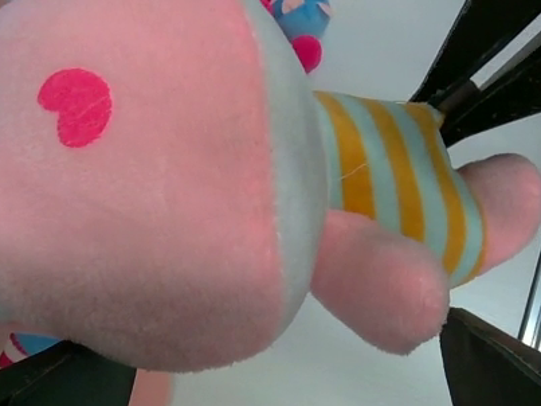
Q1. Would you say the pink stuffed toy at (141, 198) is less than 0.1 metres from the gripper's fingertips? (Y/N)
A1. Y

